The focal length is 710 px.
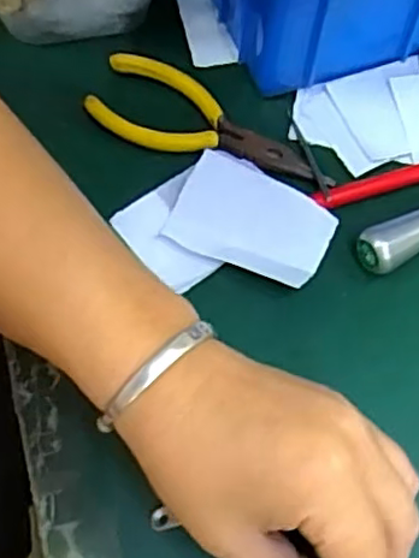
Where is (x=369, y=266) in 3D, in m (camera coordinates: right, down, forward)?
(0.074, -0.005, 0.331)

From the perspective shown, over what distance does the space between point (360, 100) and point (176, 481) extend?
238 millimetres

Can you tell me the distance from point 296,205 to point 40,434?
0.528 feet

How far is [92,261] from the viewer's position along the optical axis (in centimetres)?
25.4

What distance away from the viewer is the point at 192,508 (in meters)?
0.230

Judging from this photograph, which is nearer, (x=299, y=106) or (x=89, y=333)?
(x=89, y=333)

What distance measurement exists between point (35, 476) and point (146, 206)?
0.454 ft

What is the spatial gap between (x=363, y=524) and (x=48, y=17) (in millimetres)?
296

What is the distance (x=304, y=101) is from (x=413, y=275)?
11.1 cm

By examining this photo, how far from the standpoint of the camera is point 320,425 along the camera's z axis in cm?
22.5

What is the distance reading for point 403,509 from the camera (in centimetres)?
23.7

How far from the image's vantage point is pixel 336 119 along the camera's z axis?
375 mm

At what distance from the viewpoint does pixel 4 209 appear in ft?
0.820

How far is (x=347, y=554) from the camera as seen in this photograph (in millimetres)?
221

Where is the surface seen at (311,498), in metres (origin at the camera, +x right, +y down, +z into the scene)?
(0.032, 0.070, 0.216)

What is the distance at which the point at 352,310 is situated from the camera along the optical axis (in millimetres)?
333

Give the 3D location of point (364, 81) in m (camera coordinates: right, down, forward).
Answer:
(0.082, -0.103, 0.386)

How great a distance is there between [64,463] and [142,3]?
0.789 ft

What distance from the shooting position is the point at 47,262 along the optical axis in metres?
0.243
